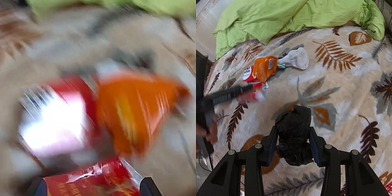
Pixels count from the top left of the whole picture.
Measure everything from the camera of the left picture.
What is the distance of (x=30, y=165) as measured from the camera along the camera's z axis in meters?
0.145

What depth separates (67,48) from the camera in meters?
0.236

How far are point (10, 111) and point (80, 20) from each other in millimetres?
191

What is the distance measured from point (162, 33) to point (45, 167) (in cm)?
32.5

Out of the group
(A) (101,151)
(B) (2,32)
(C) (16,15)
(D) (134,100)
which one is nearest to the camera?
(D) (134,100)

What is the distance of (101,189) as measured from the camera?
0.127 meters

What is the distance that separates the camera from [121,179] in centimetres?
13.7

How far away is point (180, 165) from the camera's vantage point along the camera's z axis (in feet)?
0.615

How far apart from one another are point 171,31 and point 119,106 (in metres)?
0.314

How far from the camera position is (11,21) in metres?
0.245

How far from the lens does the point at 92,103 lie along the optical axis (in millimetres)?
160

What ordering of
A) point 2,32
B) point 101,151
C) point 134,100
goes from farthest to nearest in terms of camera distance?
1. point 2,32
2. point 101,151
3. point 134,100

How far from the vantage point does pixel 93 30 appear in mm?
277

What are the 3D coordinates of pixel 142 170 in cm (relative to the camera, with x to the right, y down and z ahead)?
(4.5, 7.1, 17.3)

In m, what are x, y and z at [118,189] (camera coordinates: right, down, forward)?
(0.017, 0.070, 0.131)

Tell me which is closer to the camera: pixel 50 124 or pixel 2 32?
pixel 50 124

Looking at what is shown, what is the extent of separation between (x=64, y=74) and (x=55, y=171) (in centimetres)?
10.9

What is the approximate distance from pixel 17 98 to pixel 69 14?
189mm

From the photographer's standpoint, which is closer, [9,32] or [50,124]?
[50,124]

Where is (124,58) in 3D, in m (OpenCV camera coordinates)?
(0.037, -0.056, 0.257)

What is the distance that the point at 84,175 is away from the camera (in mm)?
133

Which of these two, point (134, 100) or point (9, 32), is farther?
point (9, 32)

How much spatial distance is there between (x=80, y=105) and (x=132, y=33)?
20.2 cm
